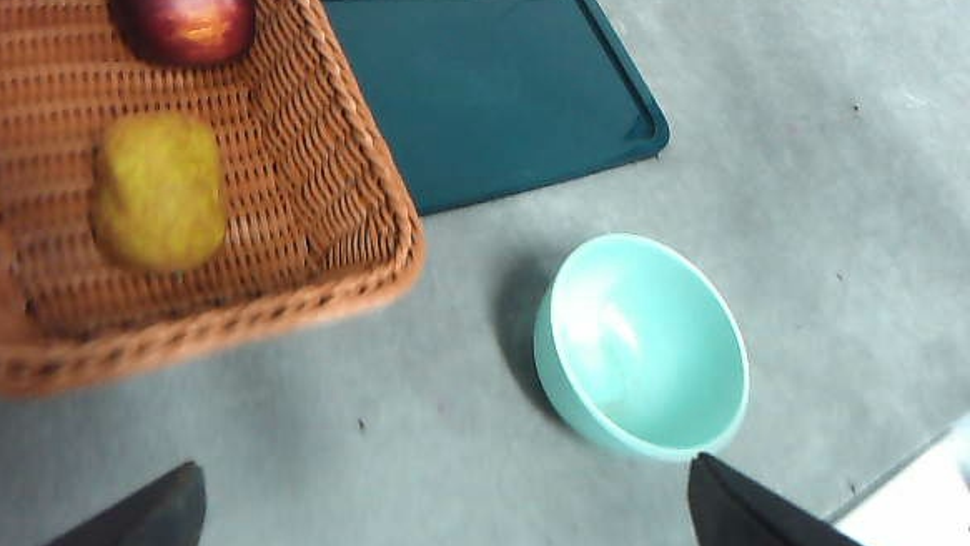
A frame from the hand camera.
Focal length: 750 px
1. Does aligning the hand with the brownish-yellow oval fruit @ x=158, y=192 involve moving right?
no
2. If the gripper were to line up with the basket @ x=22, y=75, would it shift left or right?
left
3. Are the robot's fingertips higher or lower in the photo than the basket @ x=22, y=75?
lower
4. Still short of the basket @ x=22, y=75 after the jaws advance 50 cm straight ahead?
no
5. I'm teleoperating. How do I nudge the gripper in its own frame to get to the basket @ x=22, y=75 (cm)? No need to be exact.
20 cm left, 4 cm up and 27 cm forward
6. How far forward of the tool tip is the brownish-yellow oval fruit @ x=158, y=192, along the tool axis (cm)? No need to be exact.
20 cm
